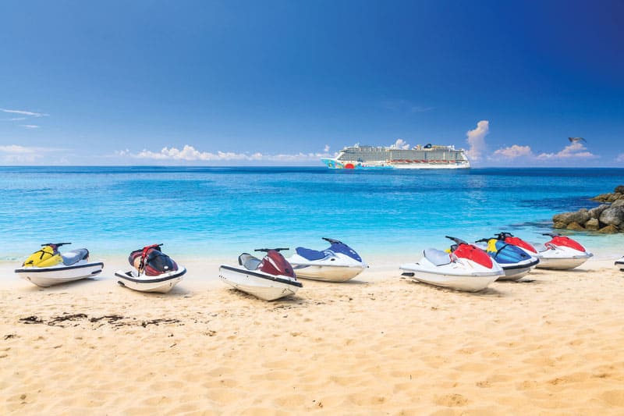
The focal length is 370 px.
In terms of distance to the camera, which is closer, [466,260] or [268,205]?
[466,260]

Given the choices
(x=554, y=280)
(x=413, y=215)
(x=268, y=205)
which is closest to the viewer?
(x=554, y=280)

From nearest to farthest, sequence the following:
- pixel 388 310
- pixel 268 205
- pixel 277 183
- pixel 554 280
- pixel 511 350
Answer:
pixel 511 350
pixel 388 310
pixel 554 280
pixel 268 205
pixel 277 183

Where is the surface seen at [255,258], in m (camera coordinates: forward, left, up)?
(8.23, 1.26, -1.13)

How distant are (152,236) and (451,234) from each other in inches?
554

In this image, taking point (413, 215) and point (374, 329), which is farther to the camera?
point (413, 215)

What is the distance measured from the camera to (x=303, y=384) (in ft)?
12.9

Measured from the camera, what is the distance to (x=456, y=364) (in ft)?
14.1

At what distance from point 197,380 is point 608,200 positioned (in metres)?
40.3

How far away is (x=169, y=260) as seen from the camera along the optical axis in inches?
311

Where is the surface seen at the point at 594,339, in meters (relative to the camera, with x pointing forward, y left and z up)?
(4.90, -3.75, -1.75)

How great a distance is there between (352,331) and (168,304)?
376cm

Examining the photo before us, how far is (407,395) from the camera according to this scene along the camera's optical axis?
3.62m

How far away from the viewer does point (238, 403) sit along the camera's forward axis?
3.53 m

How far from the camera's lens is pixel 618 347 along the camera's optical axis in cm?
456

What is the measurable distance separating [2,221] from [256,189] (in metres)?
33.9

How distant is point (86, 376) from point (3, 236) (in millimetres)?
16218

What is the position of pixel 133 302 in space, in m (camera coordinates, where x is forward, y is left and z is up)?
(7.21, 3.48, -1.84)

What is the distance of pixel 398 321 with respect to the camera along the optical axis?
19.8 ft

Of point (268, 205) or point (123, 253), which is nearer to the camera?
point (123, 253)

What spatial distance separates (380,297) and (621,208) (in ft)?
59.4

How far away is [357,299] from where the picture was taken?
299 inches

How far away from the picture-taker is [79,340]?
512 cm
